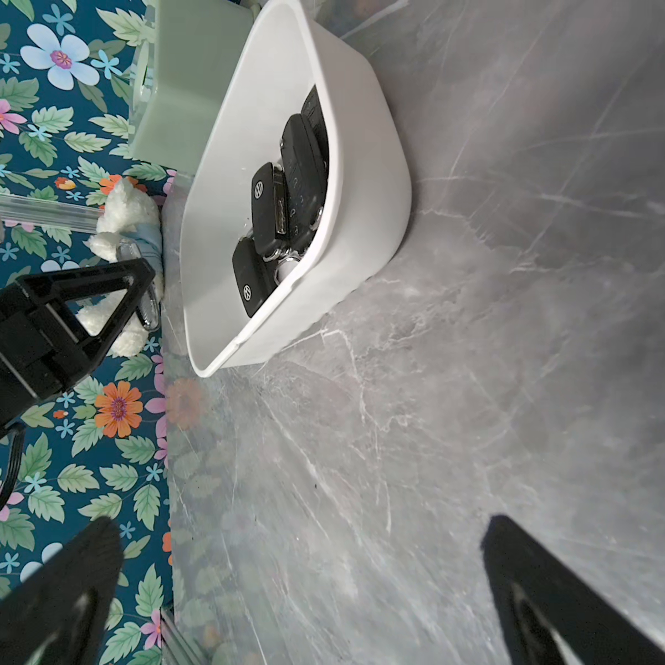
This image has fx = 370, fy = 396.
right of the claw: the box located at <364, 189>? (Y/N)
Y.
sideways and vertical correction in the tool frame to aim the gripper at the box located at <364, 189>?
32 mm right, 63 mm up.
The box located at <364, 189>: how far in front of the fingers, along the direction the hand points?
114 mm.
